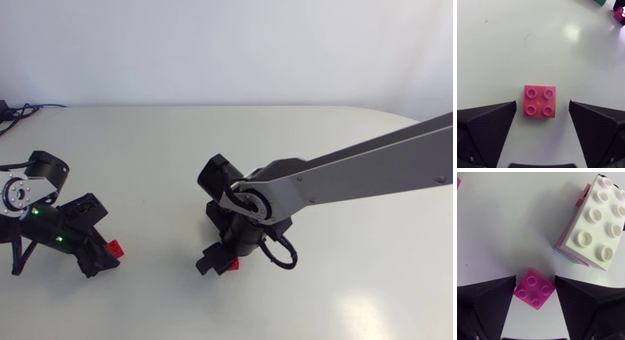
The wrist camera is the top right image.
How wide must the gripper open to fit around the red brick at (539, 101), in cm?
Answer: ~3.0 cm
